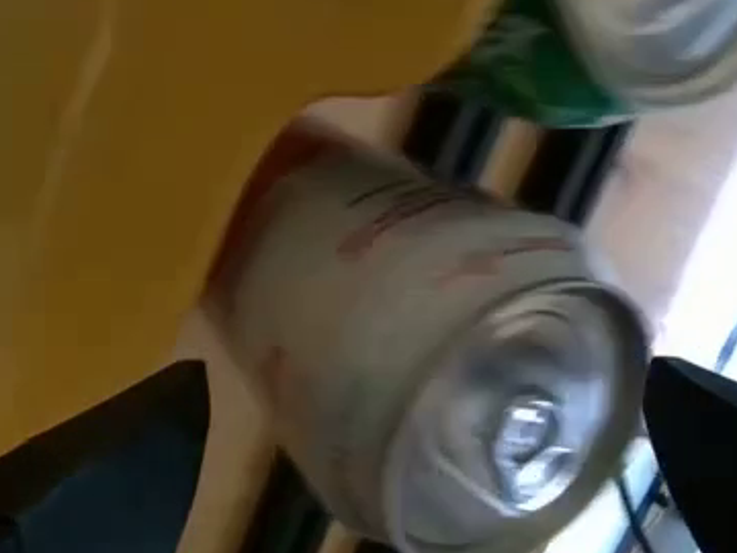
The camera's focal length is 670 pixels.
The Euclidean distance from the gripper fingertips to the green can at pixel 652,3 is 2.6 inches.
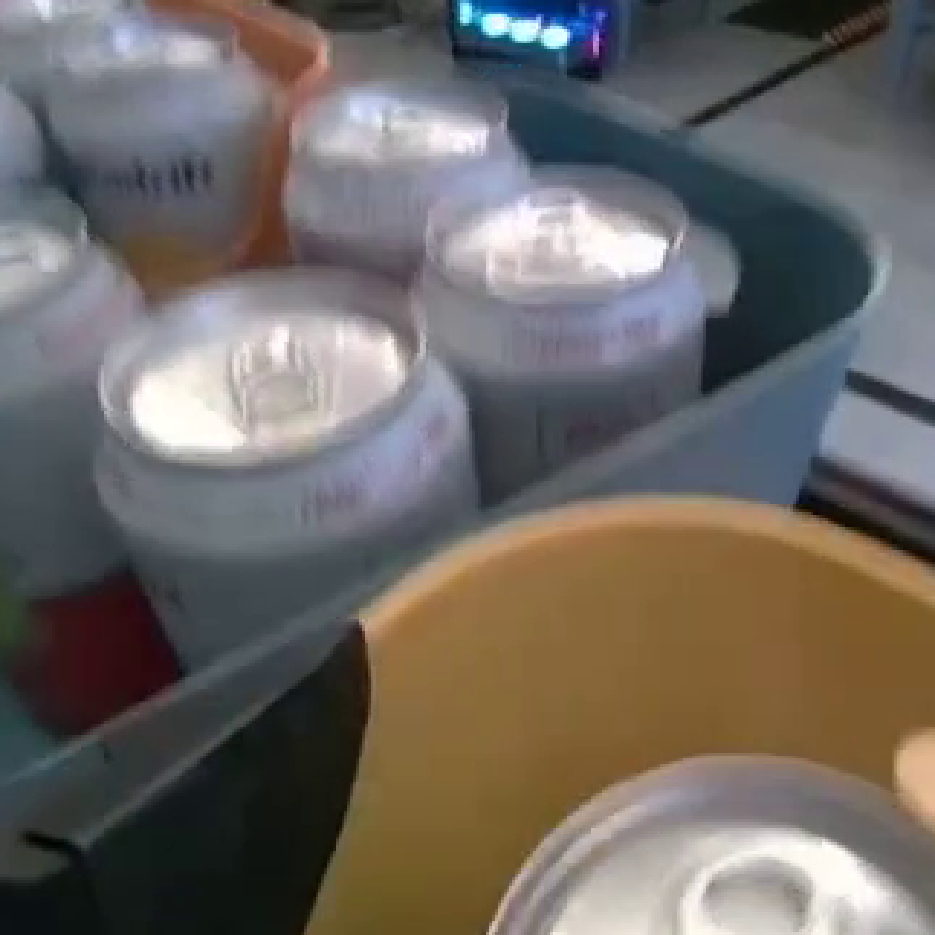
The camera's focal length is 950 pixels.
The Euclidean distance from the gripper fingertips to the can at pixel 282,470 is 3.0 inches.
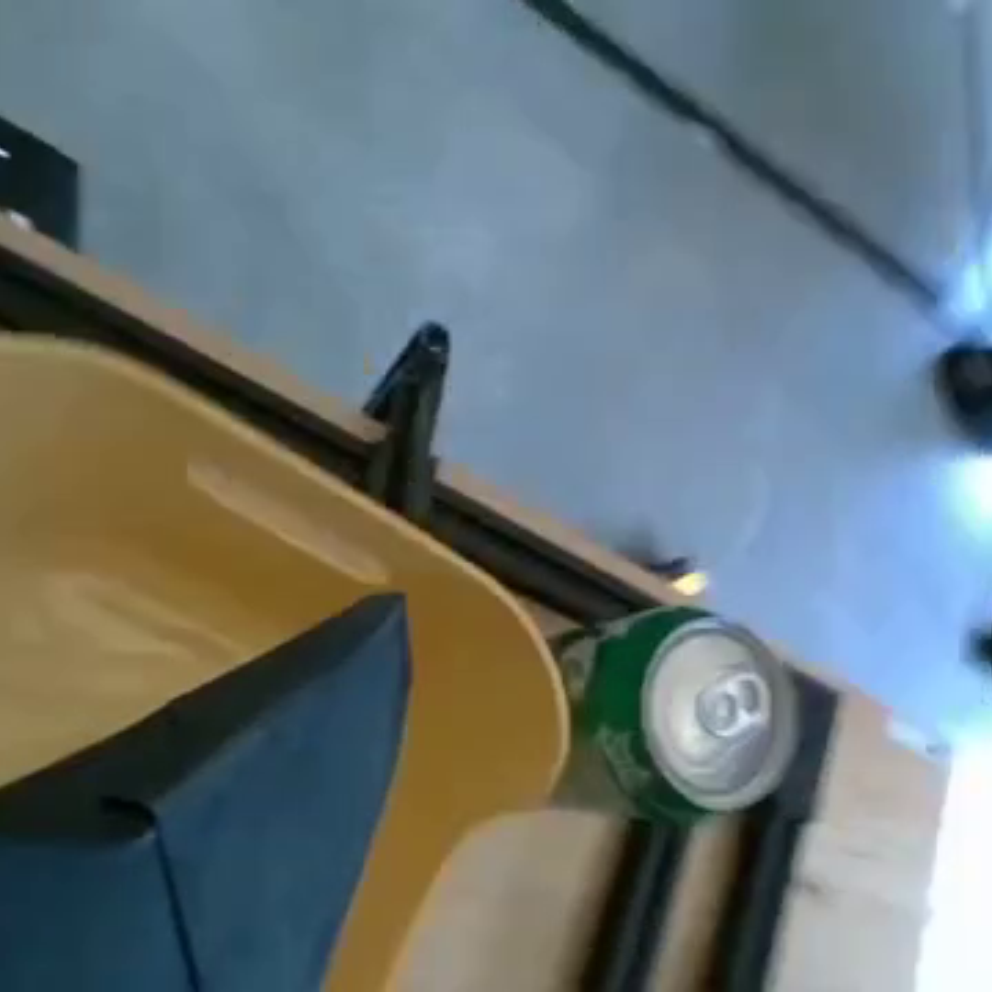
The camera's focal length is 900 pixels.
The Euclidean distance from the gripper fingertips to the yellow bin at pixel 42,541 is 9.8 inches.
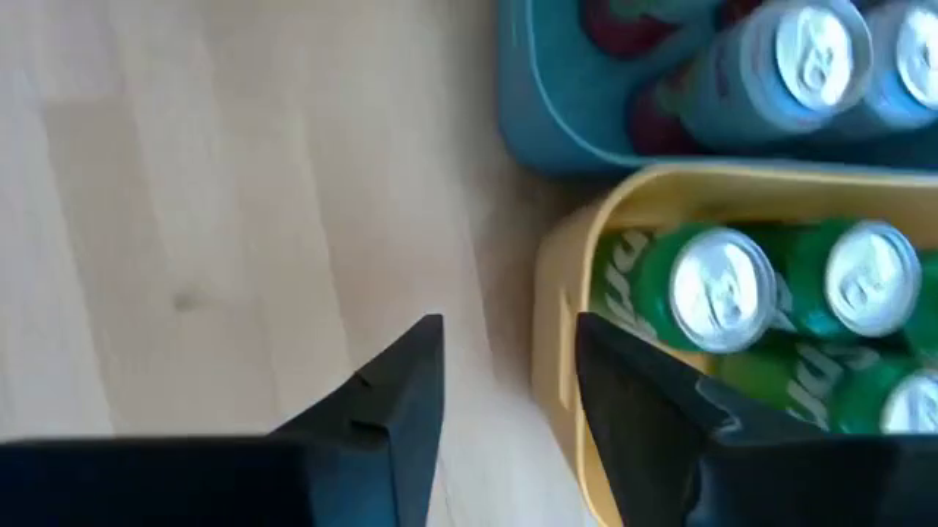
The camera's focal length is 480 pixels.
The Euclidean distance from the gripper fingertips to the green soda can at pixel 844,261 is 8.5 inches.
